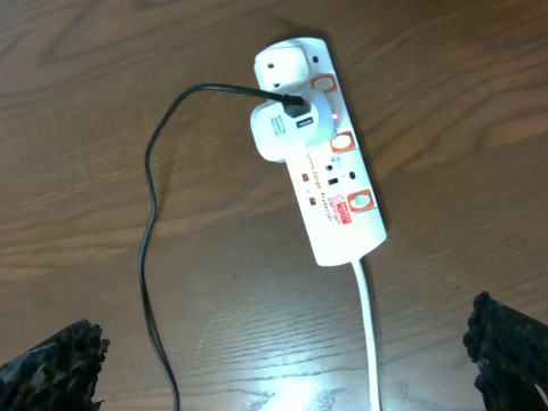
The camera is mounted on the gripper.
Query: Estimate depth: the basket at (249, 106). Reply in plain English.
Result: The camera can't see the basket from here.
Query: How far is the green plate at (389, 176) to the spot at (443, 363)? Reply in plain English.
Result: I can't spot any green plate.
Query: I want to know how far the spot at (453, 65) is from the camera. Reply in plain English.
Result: Approximately 12.9 in.
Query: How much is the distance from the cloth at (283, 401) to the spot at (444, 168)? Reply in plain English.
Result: I don't see the cloth anywhere in the frame.
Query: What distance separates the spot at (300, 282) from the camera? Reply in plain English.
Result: Approximately 14.1 in.
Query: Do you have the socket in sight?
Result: yes
